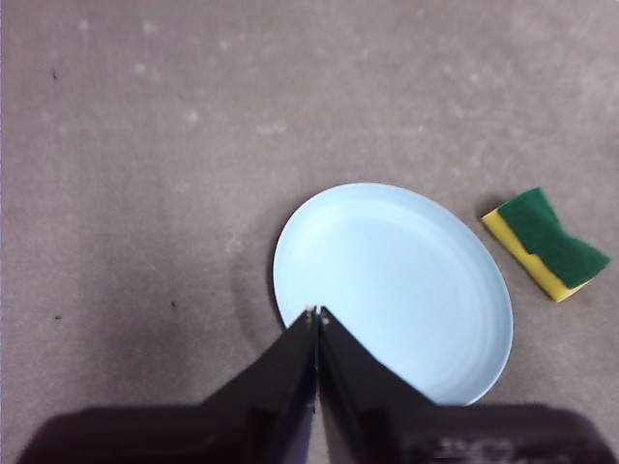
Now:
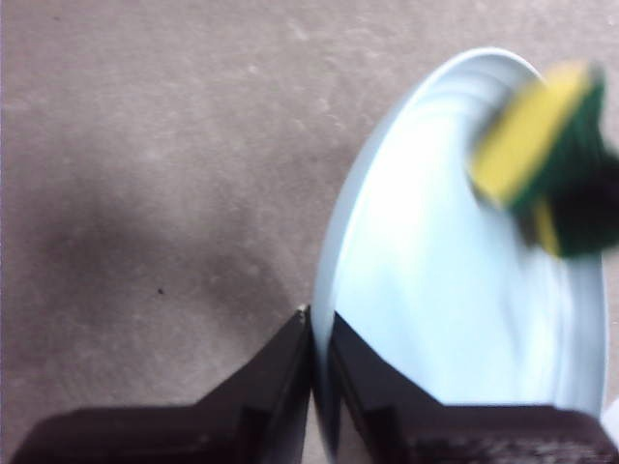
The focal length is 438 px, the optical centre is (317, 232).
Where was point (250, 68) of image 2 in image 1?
[421, 128]
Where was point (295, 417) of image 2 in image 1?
on the gripper
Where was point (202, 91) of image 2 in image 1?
[385, 138]
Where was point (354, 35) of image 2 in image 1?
[502, 115]
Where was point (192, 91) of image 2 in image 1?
[379, 137]
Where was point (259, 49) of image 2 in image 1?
[427, 116]
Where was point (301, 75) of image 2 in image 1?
[458, 138]
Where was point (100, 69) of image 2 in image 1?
[318, 114]
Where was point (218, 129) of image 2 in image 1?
[395, 164]
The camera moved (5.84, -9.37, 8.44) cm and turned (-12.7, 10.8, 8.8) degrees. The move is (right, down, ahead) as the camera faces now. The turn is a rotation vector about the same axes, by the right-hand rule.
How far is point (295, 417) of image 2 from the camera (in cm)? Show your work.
Match in image 1: it moves with the camera, so can't triangulate
Depth ≈ 9.7 cm
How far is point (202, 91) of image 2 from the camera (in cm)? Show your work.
Match in image 1: (385, 138)
Lens distortion: small
Corrected for the turn = (385, 138) rotated by (12.7, -10.8, -8.8) degrees = (280, 27)
Shift in x = 280 - 202 = 78 px
Pixels from centre = 280 - 317 = -37 px
Depth = (focal length × move right - pixels from centre × move ahead) / shift = (438 × 5.84 - (-37) × 8.44) / 78 = (2557.92 - (-312.28)) / 78 = 2870.2 / 78 = 36.8 cm
